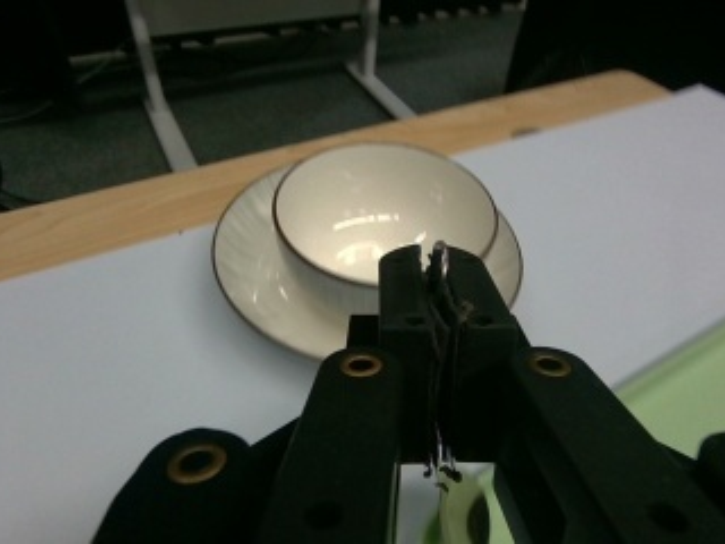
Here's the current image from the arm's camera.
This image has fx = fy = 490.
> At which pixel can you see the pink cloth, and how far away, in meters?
I don't see any pink cloth in this image.
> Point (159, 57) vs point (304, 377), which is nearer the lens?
Comparing how far point (159, 57) and point (304, 377) are from the camera, the nearer is point (304, 377).
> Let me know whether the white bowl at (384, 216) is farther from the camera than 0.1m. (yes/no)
yes
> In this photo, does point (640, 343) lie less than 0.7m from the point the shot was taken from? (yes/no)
yes
